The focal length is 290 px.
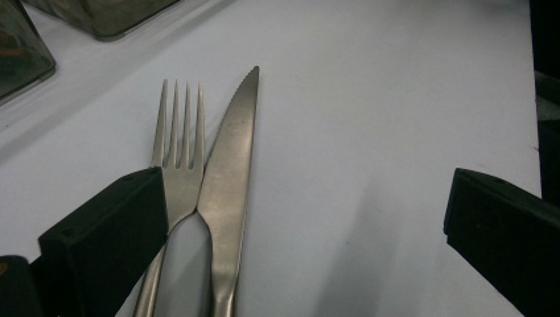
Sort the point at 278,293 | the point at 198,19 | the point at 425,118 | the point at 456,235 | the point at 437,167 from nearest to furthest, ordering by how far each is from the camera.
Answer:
the point at 456,235, the point at 278,293, the point at 437,167, the point at 425,118, the point at 198,19

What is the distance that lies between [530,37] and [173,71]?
304mm

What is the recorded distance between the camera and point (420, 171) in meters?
0.153

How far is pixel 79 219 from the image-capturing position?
57 mm

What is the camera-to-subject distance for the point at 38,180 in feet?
0.407

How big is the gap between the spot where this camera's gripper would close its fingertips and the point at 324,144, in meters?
0.047

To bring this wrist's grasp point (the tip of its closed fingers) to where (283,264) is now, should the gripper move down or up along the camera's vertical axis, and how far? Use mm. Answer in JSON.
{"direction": "down", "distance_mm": 36}

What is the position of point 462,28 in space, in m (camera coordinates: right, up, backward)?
(0.160, 0.114, -0.249)

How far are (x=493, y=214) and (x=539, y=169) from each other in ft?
0.429

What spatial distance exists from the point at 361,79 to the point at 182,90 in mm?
114

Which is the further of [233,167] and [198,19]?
[198,19]

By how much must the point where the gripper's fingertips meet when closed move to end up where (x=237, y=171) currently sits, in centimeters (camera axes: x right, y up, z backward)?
(-3.0, 0.2, -2.1)

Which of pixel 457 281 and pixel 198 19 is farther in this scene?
pixel 198 19

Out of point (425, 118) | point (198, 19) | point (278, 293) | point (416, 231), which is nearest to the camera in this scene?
point (278, 293)

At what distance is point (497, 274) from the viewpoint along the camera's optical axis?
7.3cm

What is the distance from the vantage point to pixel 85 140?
0.454ft

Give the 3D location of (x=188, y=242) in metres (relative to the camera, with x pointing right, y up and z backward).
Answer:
(-0.037, -0.034, -0.116)

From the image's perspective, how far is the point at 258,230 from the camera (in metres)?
0.123

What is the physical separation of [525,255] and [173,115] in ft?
0.491

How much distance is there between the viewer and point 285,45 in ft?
0.664

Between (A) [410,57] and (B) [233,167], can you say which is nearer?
(B) [233,167]

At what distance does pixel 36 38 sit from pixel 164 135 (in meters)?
0.083

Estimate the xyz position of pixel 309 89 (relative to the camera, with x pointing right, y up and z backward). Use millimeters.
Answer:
(18, 44, -180)

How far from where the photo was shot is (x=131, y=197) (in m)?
0.065

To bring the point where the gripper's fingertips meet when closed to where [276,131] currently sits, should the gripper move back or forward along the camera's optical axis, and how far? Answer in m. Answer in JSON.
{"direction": "forward", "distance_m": 0.043}

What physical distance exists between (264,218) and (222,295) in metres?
0.036

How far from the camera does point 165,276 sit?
108mm
